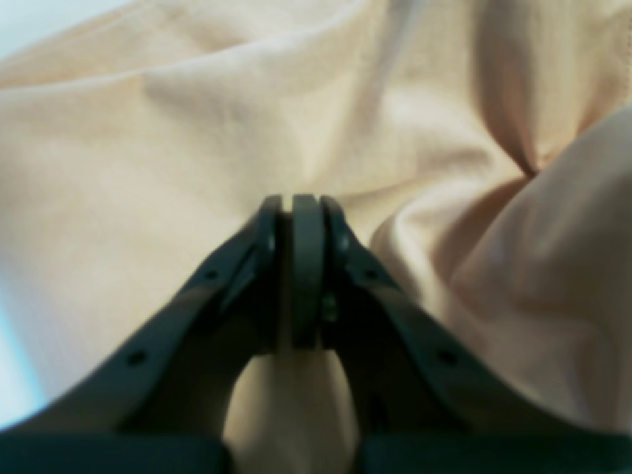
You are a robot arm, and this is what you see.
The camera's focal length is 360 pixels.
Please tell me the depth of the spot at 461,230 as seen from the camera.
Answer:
139 mm.
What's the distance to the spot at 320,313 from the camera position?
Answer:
95 mm.
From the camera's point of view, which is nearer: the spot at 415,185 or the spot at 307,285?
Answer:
The spot at 307,285.
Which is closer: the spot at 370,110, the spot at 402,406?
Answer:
The spot at 402,406.
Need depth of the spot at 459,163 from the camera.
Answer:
139 mm.
